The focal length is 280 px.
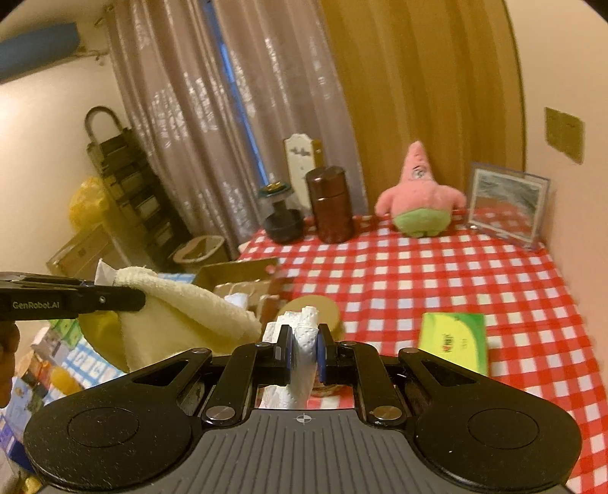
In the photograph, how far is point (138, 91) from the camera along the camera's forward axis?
1640 mm

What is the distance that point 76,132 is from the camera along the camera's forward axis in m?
1.48

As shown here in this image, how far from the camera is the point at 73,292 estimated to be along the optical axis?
0.14 metres

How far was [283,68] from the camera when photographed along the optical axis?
53.16 inches

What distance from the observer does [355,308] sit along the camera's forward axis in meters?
0.56

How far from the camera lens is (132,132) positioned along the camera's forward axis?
6.342 ft

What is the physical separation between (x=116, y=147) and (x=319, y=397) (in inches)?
93.80

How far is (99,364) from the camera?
971 millimetres

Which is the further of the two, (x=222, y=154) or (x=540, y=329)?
(x=222, y=154)

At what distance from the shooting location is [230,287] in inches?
28.16

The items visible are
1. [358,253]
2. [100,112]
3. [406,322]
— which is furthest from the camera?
[100,112]

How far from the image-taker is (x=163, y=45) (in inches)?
53.42

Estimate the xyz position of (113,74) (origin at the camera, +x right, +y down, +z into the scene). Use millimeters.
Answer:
(-1667, -1663, 1656)

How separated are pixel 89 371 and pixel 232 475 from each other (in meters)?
1.39

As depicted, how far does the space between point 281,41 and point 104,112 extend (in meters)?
1.60

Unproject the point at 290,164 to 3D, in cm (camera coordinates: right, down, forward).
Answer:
(-6.9, -54.3, 149.6)

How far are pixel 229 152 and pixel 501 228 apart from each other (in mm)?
1688

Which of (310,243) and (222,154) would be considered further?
(222,154)

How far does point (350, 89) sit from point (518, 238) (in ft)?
1.90

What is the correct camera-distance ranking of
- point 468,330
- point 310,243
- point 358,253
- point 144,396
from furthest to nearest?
point 310,243
point 358,253
point 468,330
point 144,396

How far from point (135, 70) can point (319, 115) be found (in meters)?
1.51

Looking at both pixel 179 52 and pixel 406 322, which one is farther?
pixel 179 52

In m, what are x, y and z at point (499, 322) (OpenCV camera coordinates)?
(0.355, 0.106, 0.417)
